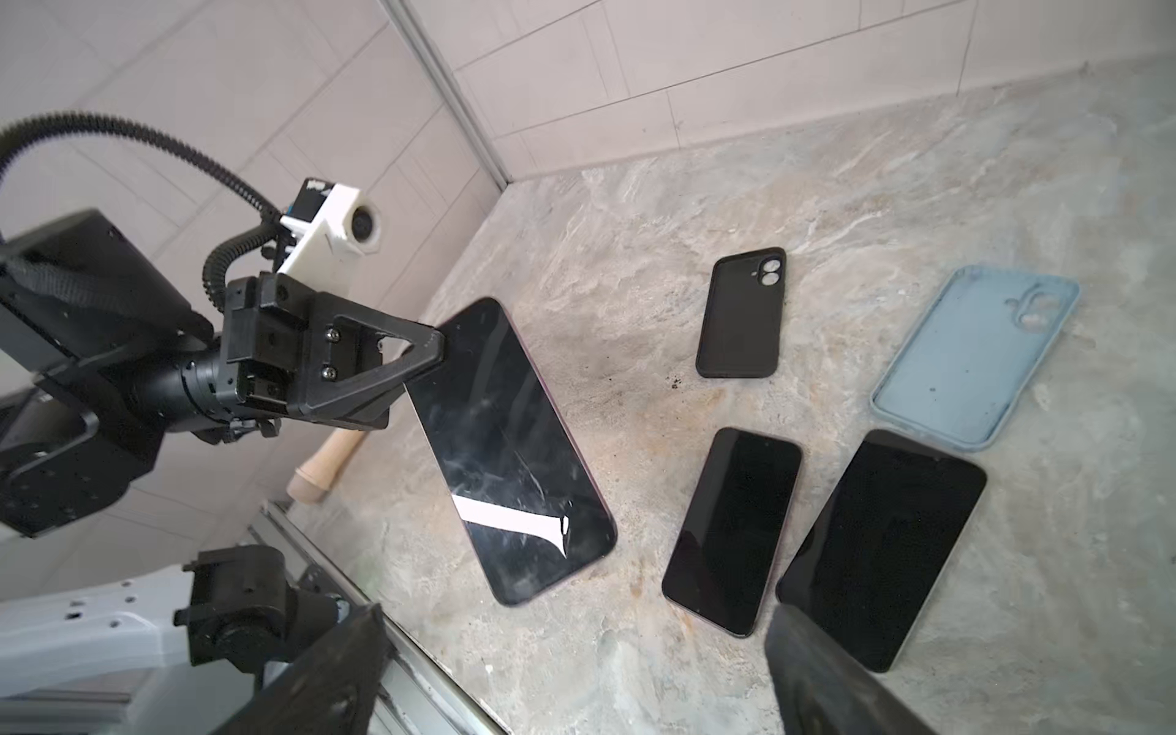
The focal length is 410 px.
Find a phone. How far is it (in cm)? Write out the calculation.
Location: (508, 446)
Endpoints: (445, 347), (565, 579)
Size in pixels = √((565 − 445)² + (579 − 347)²) = 261 px
Physical size ≈ 13.1 cm
Depth = focal length × physical size ÷ size in pixels = 410 × 13.1 ÷ 261 = 20.6 cm
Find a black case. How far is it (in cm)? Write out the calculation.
Location: (741, 315)
Endpoints: (705, 308), (782, 316)
Size in pixels = √((782 − 705)² + (316 − 308)²) = 77 px
Physical size ≈ 7.6 cm
Depth = focal length × physical size ÷ size in pixels = 410 × 7.6 ÷ 77 = 40.5 cm
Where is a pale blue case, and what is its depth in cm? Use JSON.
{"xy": [974, 362], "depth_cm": 30.9}
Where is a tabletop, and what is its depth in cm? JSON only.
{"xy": [668, 190], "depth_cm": 59.2}
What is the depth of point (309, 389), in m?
0.225
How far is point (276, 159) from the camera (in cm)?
60.5
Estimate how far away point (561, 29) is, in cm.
61.6
